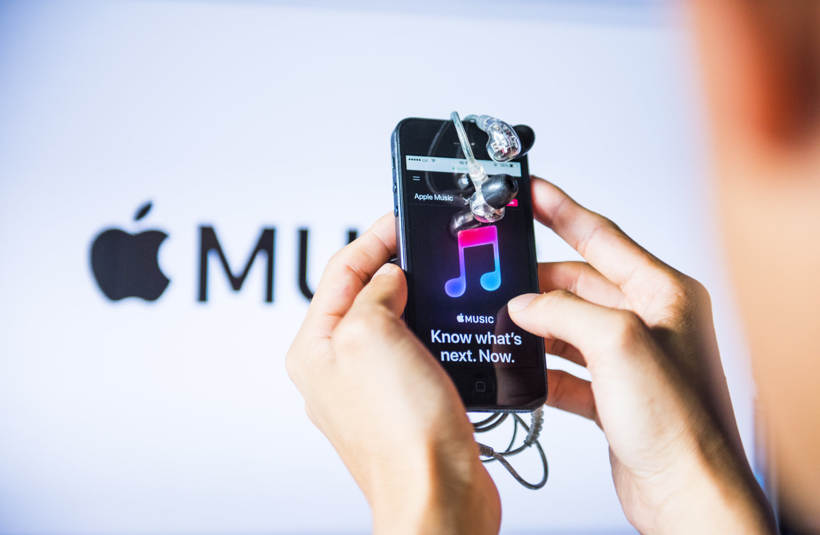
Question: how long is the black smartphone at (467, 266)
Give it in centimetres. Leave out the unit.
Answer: 12.6

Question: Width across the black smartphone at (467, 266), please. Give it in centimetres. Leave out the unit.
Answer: 5.5

